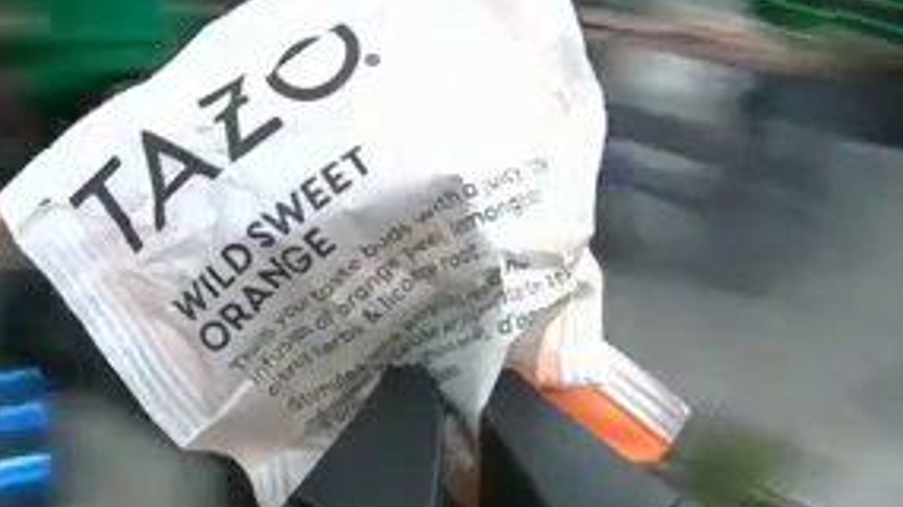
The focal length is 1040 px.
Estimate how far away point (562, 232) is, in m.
0.10
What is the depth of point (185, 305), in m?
0.11
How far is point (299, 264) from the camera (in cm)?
10.4
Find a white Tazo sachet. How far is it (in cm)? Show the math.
Position in the image: (299, 223)
Edges: (93, 335), (603, 109)
Size in pixels = sqrt((603 - 93)^2 + (335 - 109)^2) = 558 px
Real size ≈ 5.9 cm
Distance = focal length * real size / size in pixels = 1040 * 5.9 / 558 = 11.0 cm
